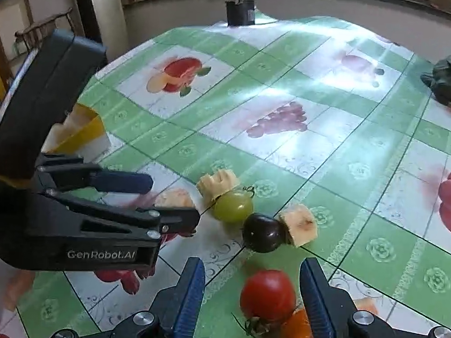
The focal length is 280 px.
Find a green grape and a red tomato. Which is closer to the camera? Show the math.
Green grape: pixel (234, 206), depth ≈ 19.5 cm
Red tomato: pixel (268, 293), depth ≈ 14.0 cm
Depths: 14.0 < 19.5
Closer: red tomato
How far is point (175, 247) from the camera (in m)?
0.20
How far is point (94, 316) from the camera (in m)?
0.16
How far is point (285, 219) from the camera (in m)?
0.17
